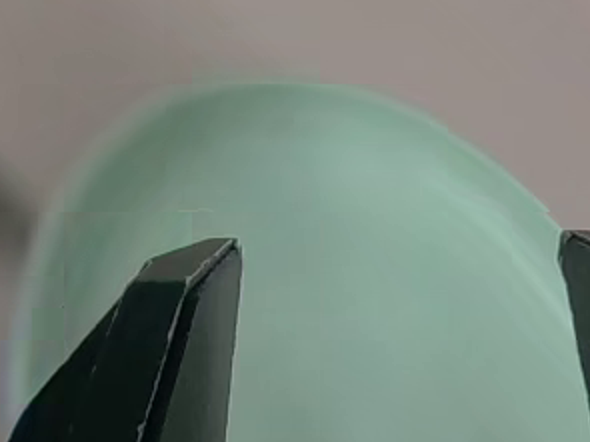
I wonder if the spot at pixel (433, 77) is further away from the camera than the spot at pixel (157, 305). yes
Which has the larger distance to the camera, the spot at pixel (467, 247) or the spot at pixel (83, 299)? Probably the spot at pixel (467, 247).
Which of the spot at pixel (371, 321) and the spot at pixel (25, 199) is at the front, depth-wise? the spot at pixel (25, 199)
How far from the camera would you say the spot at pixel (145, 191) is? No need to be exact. Roughly 202 mm.
